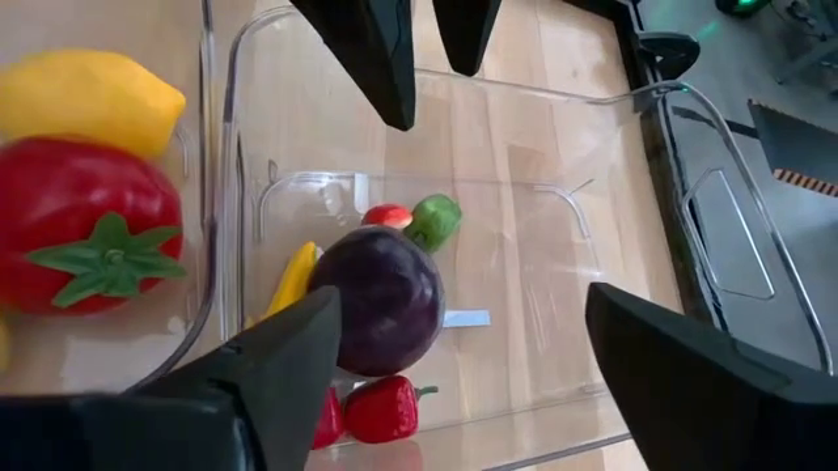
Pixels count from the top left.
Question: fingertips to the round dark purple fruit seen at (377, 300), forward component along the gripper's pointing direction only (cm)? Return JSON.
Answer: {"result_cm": 7.4}

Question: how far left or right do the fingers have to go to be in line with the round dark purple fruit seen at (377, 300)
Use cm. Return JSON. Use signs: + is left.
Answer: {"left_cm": 2.8}

